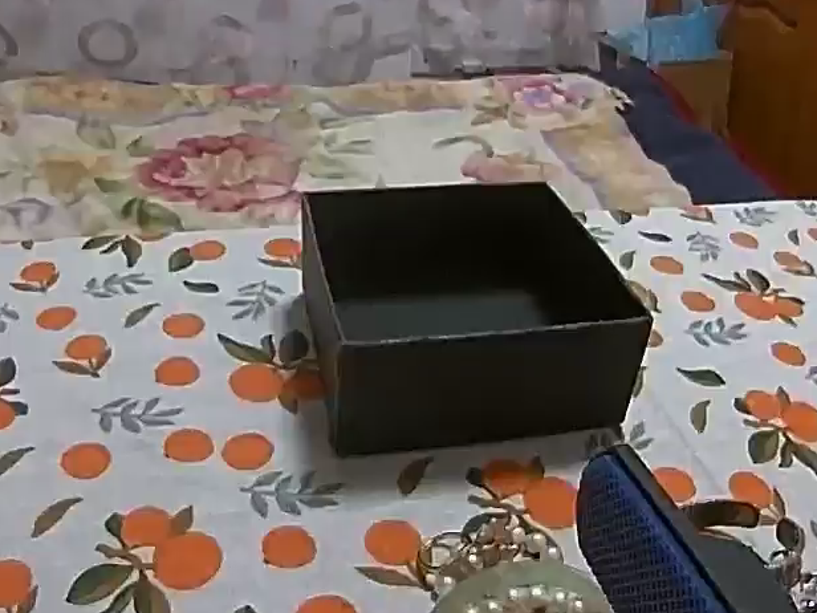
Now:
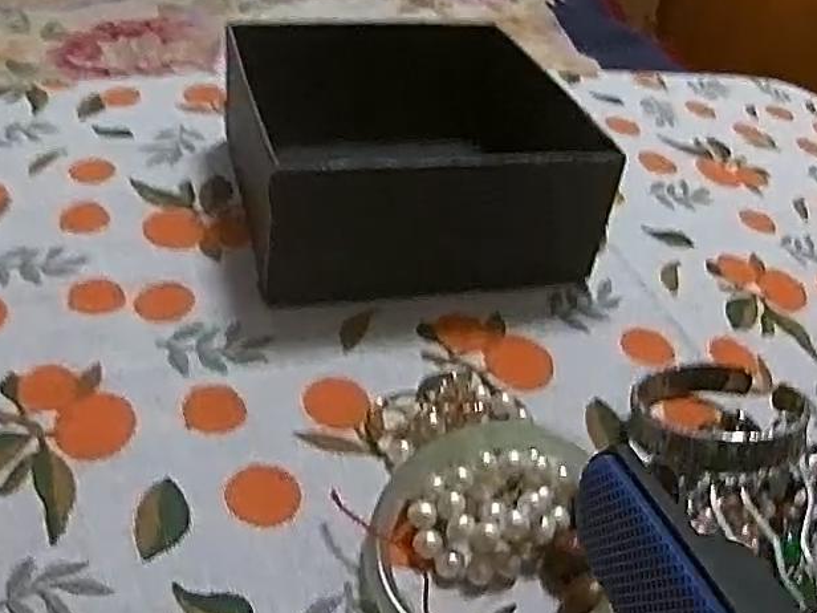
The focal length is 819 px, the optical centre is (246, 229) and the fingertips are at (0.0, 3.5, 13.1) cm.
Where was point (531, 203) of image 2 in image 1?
[568, 362]
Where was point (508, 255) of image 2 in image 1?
[549, 406]
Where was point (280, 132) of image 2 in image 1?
[348, 296]
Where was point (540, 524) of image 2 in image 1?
out of view
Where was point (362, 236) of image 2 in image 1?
[420, 396]
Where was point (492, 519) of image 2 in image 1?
out of view
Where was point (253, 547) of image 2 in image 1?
out of view
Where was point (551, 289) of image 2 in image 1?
[587, 434]
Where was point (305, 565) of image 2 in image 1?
out of view
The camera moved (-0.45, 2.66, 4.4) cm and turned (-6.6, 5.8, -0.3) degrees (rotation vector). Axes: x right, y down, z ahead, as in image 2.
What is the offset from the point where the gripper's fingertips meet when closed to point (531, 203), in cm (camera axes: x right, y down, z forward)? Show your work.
Match in image 1: (568, 362)
Lens distortion: too large to triangulate
Depth ≈ 27.0 cm
Right of the camera ≈ 9.8 cm
Down from the camera ≈ -0.9 cm
From the fingertips = (right, down, depth) − fingertips = (9.8, -0.9, 27.0) − (0.0, 3.5, 13.1) = (9.8, -4.4, 13.9) cm
Would closing now pinch that exact spot? no
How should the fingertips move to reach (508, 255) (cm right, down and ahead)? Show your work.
Match in image 1: (549, 406)
Lens distortion: too large to triangulate
Depth ≈ 28.2 cm
Right of the camera ≈ 9.4 cm
Down from the camera ≈ 0.9 cm
From the fingertips = (right, down, depth) − fingertips = (9.4, 0.9, 28.2) − (0.0, 3.5, 13.1) = (9.4, -2.6, 15.1) cm
Would closing now pinch that exact spot? no
